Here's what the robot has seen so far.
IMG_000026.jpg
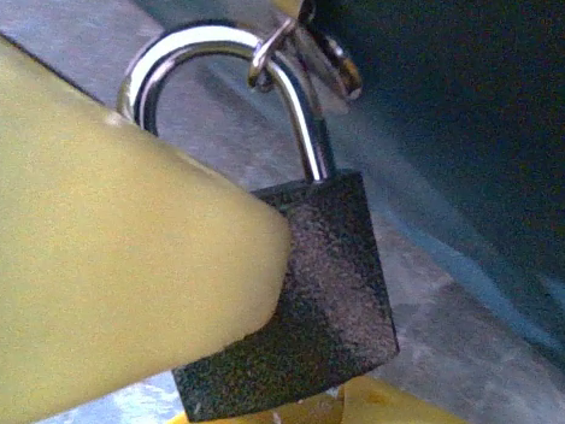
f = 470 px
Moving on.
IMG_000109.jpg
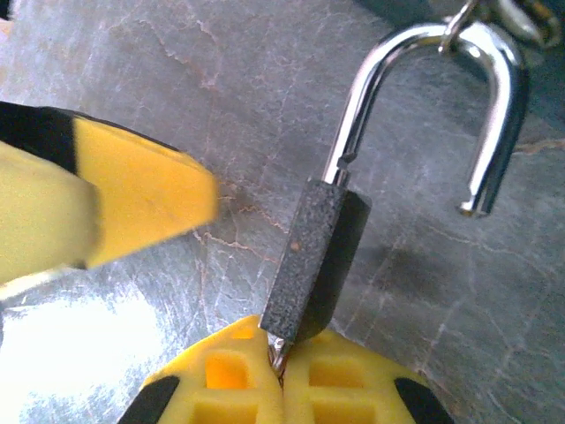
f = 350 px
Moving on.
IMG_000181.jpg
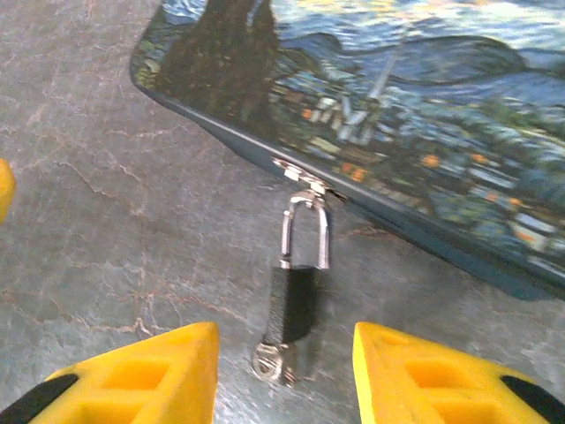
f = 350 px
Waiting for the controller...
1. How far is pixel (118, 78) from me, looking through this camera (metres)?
0.255 meters
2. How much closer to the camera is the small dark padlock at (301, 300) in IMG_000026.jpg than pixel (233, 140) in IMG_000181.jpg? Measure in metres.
0.065 meters
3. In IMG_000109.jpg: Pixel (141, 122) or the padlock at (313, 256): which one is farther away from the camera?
pixel (141, 122)
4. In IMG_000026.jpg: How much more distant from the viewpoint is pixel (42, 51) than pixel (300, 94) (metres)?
0.102 meters
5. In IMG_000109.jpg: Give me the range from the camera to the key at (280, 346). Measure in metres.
0.073 meters
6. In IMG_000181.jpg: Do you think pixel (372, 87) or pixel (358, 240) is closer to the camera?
pixel (372, 87)
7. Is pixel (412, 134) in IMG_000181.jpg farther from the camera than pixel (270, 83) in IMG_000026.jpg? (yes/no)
yes
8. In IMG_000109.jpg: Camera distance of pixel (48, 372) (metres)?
0.223 meters
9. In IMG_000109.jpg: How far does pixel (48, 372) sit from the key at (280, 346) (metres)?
0.229 meters
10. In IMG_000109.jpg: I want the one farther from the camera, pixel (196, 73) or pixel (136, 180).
pixel (196, 73)
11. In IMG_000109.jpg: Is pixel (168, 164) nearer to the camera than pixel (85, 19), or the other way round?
pixel (168, 164)
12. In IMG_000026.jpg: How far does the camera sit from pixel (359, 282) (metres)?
0.064 meters
